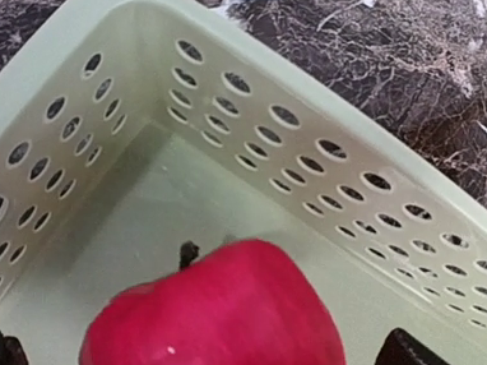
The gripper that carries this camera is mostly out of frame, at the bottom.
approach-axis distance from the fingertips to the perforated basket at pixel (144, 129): 99 mm
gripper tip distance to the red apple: 10 mm
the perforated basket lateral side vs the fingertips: left
